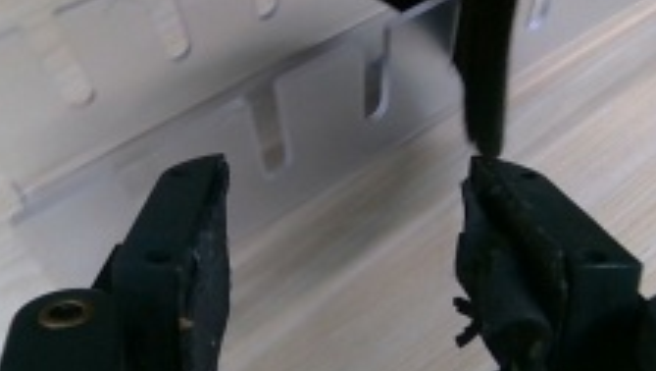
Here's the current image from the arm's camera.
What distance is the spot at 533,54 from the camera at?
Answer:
26.6 centimetres
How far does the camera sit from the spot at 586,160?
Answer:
24.4 centimetres
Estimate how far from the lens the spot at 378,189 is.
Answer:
23.5 centimetres
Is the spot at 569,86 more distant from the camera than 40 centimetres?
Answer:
nope
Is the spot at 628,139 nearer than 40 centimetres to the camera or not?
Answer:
yep
